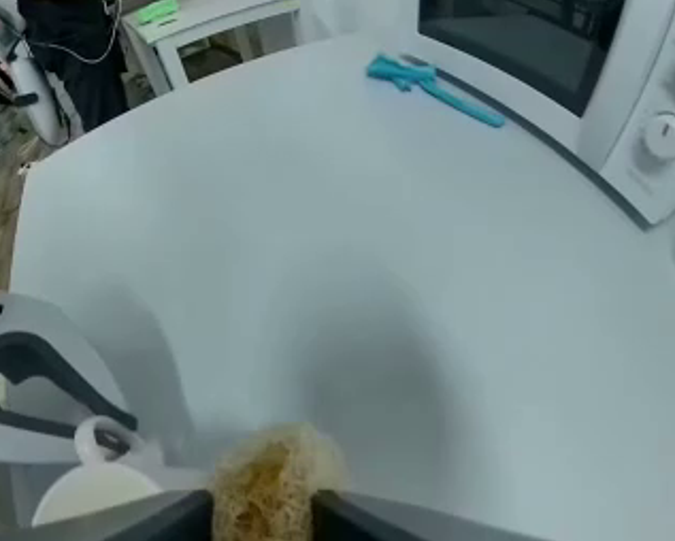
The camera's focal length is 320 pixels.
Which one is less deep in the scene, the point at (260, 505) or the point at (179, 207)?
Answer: The point at (260, 505).
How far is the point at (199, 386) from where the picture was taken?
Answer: 20cm.
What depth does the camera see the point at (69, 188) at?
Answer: 35cm.
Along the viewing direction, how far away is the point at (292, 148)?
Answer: 36cm.
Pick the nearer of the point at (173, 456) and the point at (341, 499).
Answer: The point at (341, 499).
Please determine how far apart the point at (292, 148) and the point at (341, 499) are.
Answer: 35cm.
